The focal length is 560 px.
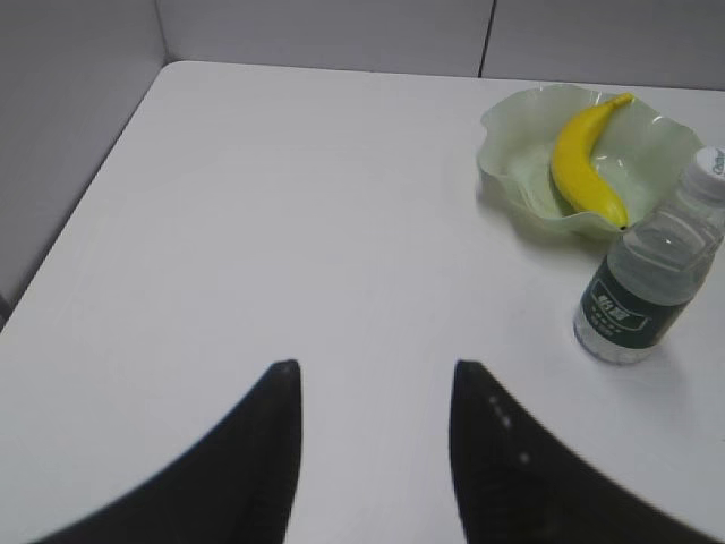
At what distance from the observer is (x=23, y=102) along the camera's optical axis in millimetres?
439

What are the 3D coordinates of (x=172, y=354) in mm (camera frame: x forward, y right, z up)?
(402, -136, -73)

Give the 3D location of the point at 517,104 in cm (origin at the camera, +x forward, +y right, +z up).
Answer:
(56.7, 15.7, 15.0)

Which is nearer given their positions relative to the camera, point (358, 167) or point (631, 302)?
point (631, 302)

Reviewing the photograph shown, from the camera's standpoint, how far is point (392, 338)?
1.364 feet

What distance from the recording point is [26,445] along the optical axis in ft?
1.155

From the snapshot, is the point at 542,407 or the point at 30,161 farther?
the point at 30,161

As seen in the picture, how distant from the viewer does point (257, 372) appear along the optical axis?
0.393 meters

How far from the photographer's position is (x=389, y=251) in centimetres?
48.2

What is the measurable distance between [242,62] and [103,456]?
0.519 m

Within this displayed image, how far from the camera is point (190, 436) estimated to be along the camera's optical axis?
35.8 cm

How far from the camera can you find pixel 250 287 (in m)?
0.449

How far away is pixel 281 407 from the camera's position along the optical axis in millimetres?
96

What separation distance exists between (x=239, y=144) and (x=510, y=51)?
1.143 feet

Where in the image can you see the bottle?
(651, 285)

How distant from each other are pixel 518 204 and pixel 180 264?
29.5cm

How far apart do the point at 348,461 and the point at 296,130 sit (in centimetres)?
37.7

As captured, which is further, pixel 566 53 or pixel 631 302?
pixel 566 53
